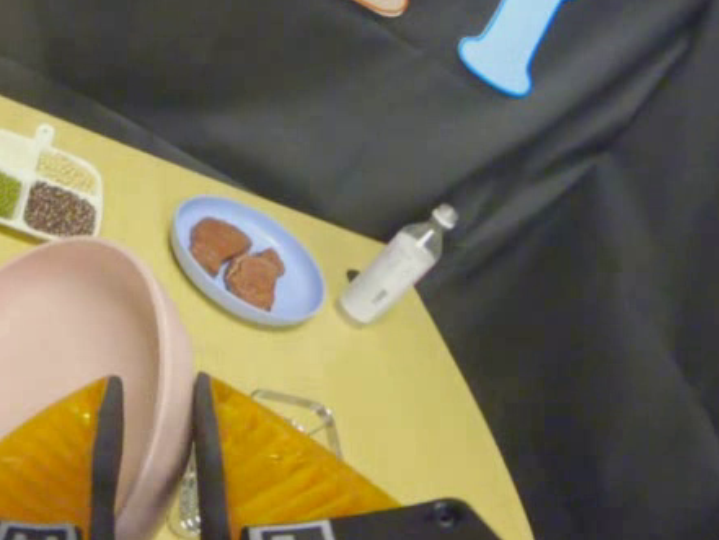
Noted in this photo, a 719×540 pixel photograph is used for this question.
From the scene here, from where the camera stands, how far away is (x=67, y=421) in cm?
11.1

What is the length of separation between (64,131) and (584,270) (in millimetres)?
1036

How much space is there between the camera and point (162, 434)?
0.119m

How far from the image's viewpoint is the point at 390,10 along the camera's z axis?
75.2cm

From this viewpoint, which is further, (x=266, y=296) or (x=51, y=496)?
(x=266, y=296)

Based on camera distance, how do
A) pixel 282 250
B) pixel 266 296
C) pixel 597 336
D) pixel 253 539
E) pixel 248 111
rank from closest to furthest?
pixel 253 539
pixel 266 296
pixel 282 250
pixel 248 111
pixel 597 336

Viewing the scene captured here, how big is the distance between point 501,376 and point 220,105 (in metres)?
0.877

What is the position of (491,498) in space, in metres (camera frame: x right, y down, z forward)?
(0.195, 0.330, 0.610)

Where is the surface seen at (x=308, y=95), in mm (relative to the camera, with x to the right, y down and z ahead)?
(-71, -316, 811)

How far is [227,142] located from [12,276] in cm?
66.0

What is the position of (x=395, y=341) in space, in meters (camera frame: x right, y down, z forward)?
(0.052, 0.108, 0.709)

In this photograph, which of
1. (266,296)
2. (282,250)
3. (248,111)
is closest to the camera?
(266,296)

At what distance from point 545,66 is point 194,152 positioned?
0.685m

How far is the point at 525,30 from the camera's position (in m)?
0.853

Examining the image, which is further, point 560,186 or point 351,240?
point 560,186

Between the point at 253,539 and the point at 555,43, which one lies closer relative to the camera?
the point at 253,539

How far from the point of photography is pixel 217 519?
0.086 metres

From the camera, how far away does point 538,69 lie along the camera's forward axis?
3.012 ft

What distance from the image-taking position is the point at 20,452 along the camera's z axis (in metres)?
0.093

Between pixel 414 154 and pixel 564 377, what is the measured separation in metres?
0.618

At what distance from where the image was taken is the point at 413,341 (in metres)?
0.738

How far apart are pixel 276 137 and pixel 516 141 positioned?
0.475m

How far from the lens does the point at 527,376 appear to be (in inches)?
44.13
